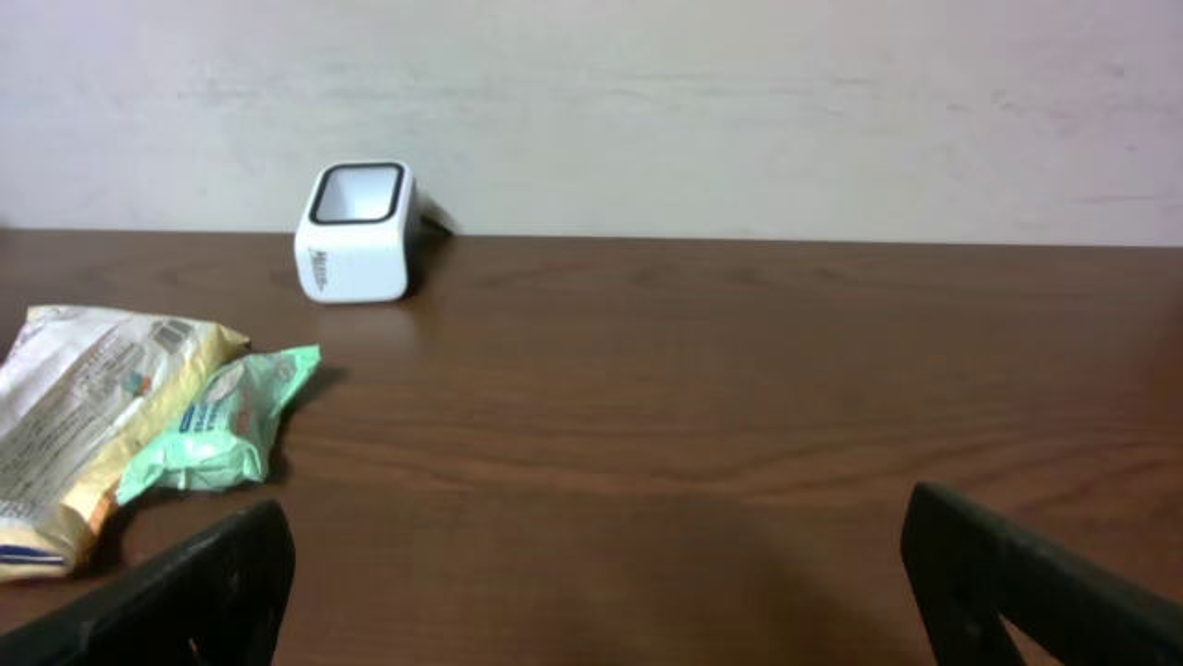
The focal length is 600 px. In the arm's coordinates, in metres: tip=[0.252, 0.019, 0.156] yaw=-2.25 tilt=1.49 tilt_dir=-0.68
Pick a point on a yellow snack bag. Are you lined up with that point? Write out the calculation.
Yellow snack bag: pixel (84, 417)
Going straight down, the gripper lands: below the picture
Error right in the picture ≈ -0.267 m
Error up in the picture ≈ 0.181 m
Picture right, in the arm's axes = (cos(yaw), sin(yaw)) = (cos(-2.25), sin(-2.25)) = (-0.628, -0.778)
Picture up, in the arm's axes = (-sin(yaw), cos(yaw)) = (0.778, -0.628)
Move = error right · picture right + error up · picture up = -0.267 · (-0.628, -0.778) + 0.181 · (0.778, -0.628) = (0.308, 0.094) m
Target = tip + move = (0.252, 0.019) + (0.308, 0.094) = (0.560, 0.113) m
Distance to move = √(0.308² + 0.094²) = 0.322 m
Lined up (within 0.02 m)? 0.322 ≥ 0.02, so no
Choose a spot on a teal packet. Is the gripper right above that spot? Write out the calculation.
Teal packet: pixel (219, 426)
Going straight down, the gripper lands: below the picture
Error right in the picture ≈ -0.196 m
Error up in the picture ≈ 0.181 m
Picture right, in the arm's axes = (cos(yaw), sin(yaw)) = (cos(-2.25), sin(-2.25)) = (-0.628, -0.778)
Picture up, in the arm's axes = (-sin(yaw), cos(yaw)) = (0.778, -0.628)
Move = error right · picture right + error up · picture up = -0.196 · (-0.628, -0.778) + 0.181 · (0.778, -0.628) = (0.264, 0.039) m
Target = tip + move = (0.252, 0.019) + (0.264, 0.039) = (0.516, 0.058) m
Distance to move = √(0.264² + 0.039²) = 0.267 m
Lined up (within 0.02 m)? 0.267 ≥ 0.02, so no
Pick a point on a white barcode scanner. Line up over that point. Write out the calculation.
White barcode scanner: pixel (357, 234)
Going straight down, the gripper lands: below the picture
Error right in the picture ≈ -0.185 m
Error up in the picture ≈ 0.380 m
Picture right, in the arm's axes = (cos(yaw), sin(yaw)) = (cos(-2.25), sin(-2.25)) = (-0.628, -0.778)
Picture up, in the arm's axes = (-sin(yaw), cos(yaw)) = (0.778, -0.628)
Move = error right · picture right + error up · picture up = -0.185 · (-0.628, -0.778) + 0.380 · (0.778, -0.628) = (0.412, -0.095) m
Target = tip + move = (0.252, 0.019) + (0.412, -0.095) = (0.664, -0.076) m
Distance to move = √(0.412² + (-0.095)²) = 0.423 m
Lined up before moving (within 0.02 m)? 0.423 ≥ 0.02, so no
